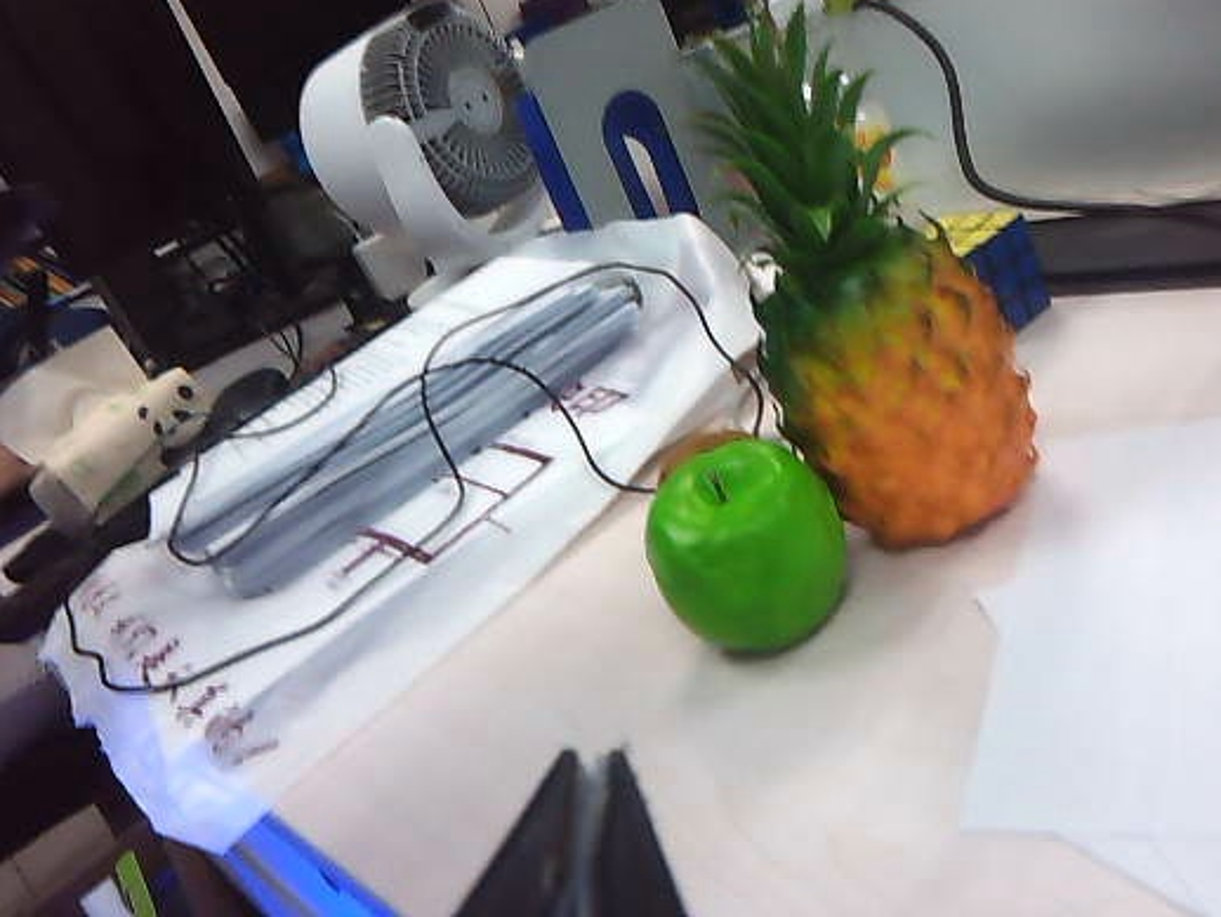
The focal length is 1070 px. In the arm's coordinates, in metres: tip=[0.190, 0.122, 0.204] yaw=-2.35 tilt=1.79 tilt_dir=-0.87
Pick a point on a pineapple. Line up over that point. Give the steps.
Pineapple: pixel (899, 387)
Going straight down, the gripper lands: below the picture
Gap right in the picture ≈ 0.050 m
Gap up in the picture ≈ 0.305 m
Picture right, in the arm's axes = (cos(yaw), sin(yaw)) = (cos(-2.35), sin(-2.35)) = (-0.703, -0.711)
Picture up, in the arm's axes = (-sin(yaw), cos(yaw)) = (0.711, -0.703)
Move = gap right * picture right + gap up * picture up = 0.050 * (-0.703, -0.711) + 0.305 * (0.711, -0.703) = (0.182, -0.250) m
Goal = tip + move = (0.190, 0.122) + (0.182, -0.250) = (0.372, -0.128) m
Distance to move = sqrt(0.182^2 + (-0.250)^2) = 0.309 m
Lined up to begin with (within 0.02 m)? 0.309 >= 0.02, so no
